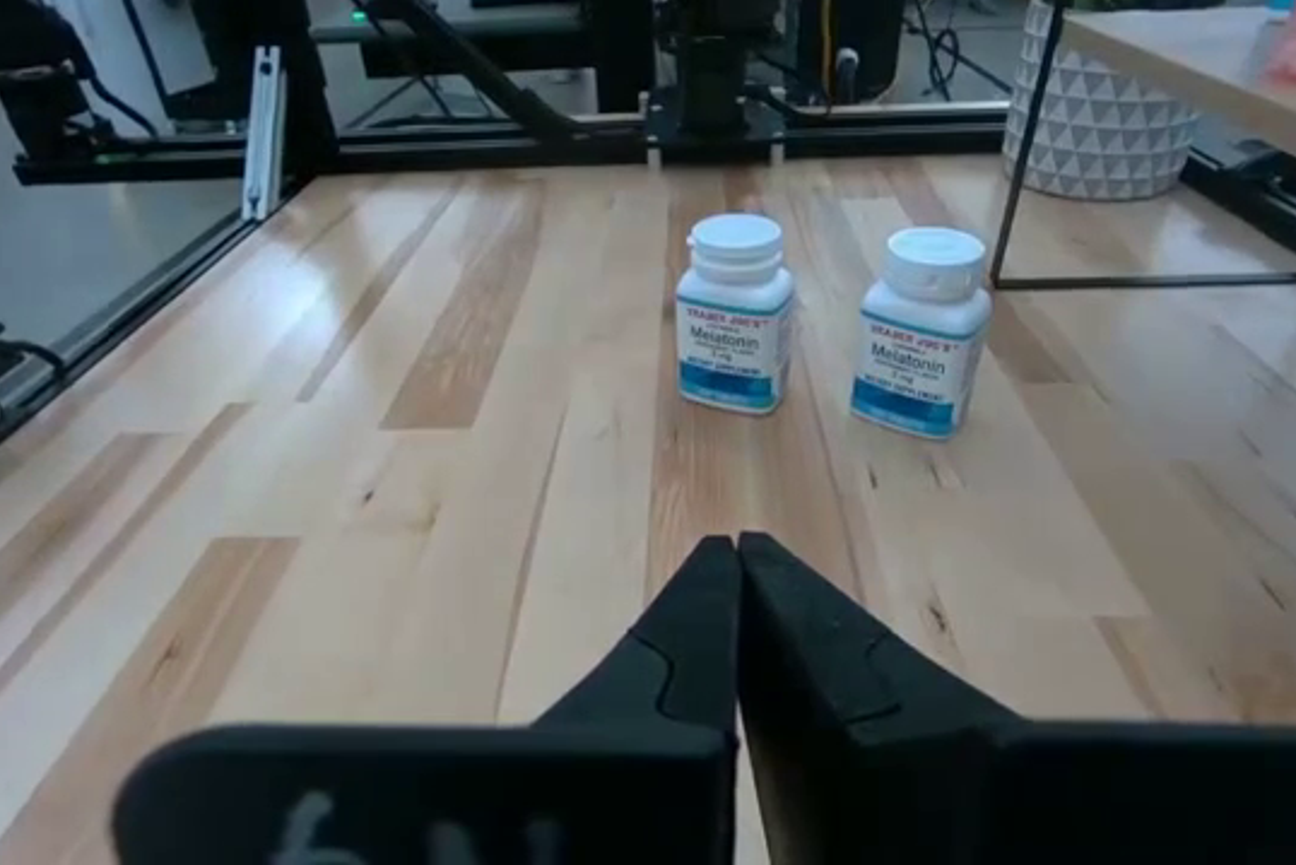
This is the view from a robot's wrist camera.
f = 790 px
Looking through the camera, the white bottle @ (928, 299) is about 31.7 cm away.
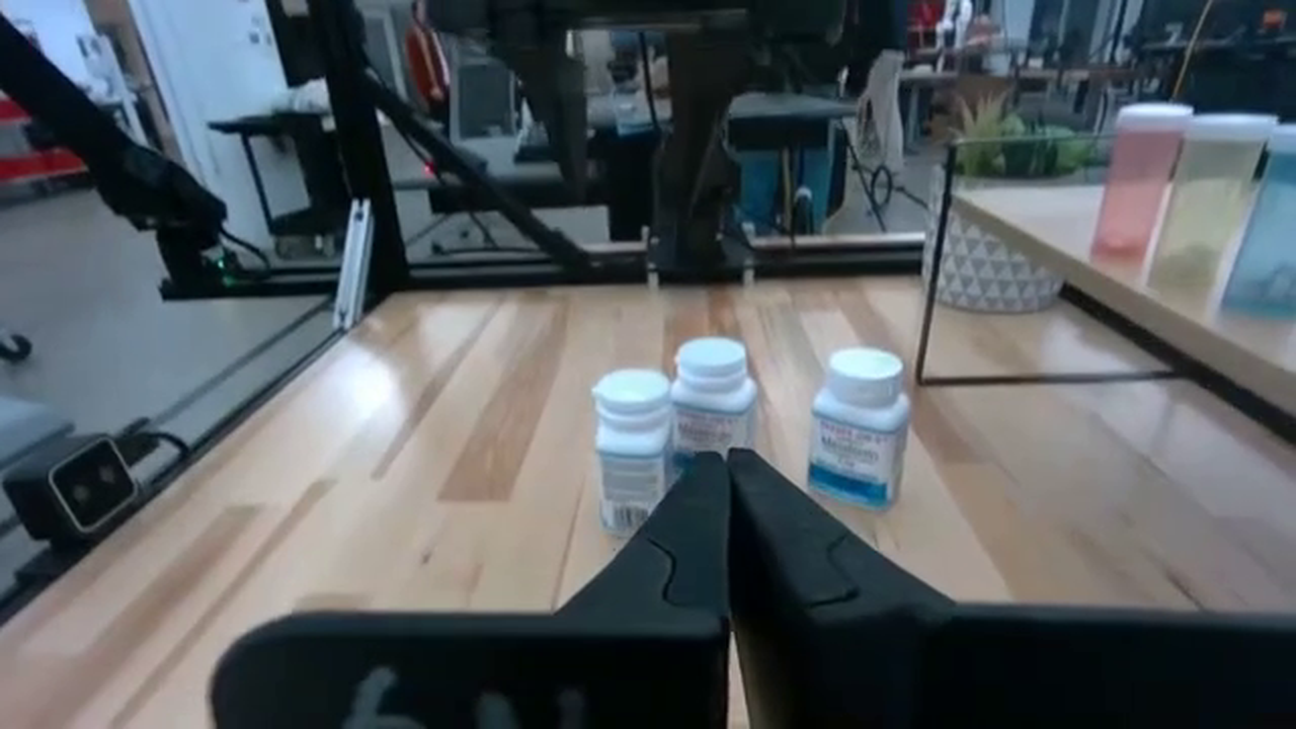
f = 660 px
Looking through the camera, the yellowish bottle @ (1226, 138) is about 24.6 cm away.
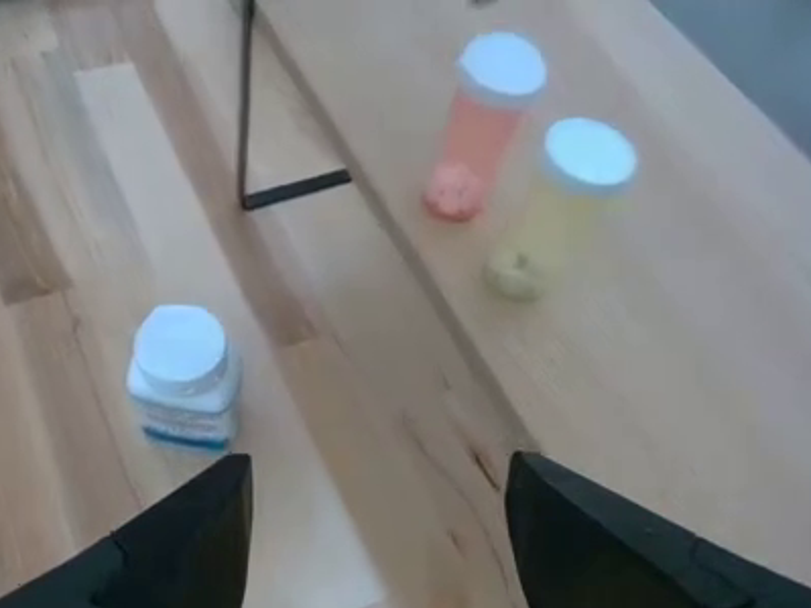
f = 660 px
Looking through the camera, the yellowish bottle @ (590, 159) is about 19.2 cm away.
